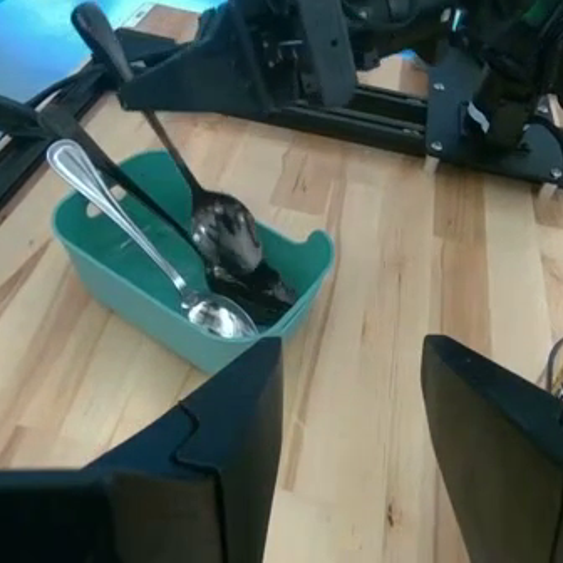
Query: What's the spacing between the jaw tips and the teal utensil holder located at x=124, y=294 (mm)?
Result: 221mm
